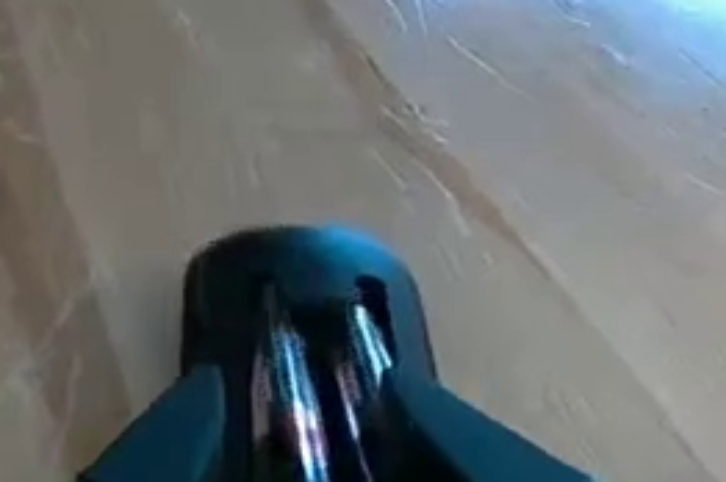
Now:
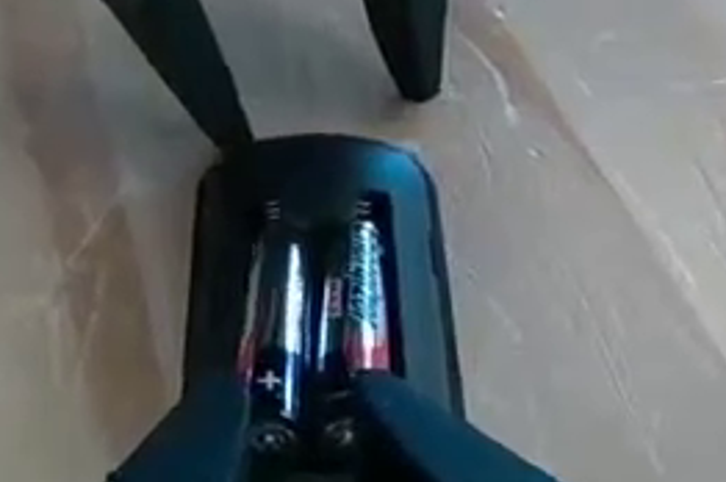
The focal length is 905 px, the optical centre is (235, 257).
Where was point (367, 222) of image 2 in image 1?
[361, 308]
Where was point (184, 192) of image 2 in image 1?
[166, 281]
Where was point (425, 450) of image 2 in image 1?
on the gripper
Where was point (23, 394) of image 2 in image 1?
out of view
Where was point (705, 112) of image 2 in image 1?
[632, 227]
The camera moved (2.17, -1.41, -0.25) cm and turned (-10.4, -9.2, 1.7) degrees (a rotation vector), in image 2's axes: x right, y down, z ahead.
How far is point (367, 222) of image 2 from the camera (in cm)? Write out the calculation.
Match in image 1: (361, 308)
Lens distortion: small
With the camera's turn undone = (361, 308) rotated by (10.4, 9.2, -1.7) degrees = (515, 135)
Shift in x = 515 - 367 = 148 px
Pixels from centre = 515 - 235 = 280 px
Depth = (focal length * move right - pixels from centre * move ahead) / shift = (905 * 2.17 - 280 * (-0.25)) / 148 = (1963.85 - (-70)) / 148 = 2033.85 / 148 = 13.7 cm
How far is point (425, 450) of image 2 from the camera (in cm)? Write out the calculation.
Match in image 1: it moves with the camera, so can't triangulate
Depth ≈ 8.1 cm
